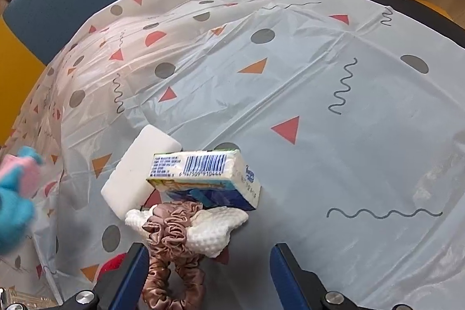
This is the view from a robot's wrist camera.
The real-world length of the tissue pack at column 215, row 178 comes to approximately 84 millimetres.
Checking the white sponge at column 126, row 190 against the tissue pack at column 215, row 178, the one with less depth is the tissue pack.
